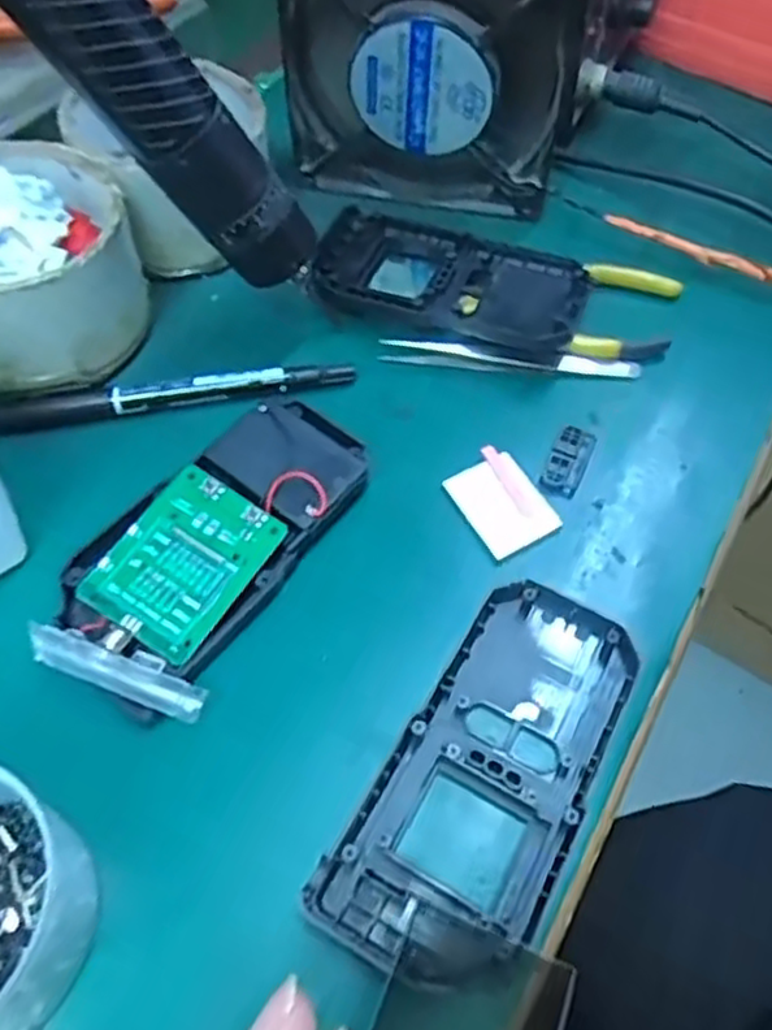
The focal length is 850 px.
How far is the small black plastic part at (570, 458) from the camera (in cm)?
32.6
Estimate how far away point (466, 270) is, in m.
0.354
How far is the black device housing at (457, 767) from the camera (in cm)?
25.4
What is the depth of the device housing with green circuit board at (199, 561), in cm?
28.7
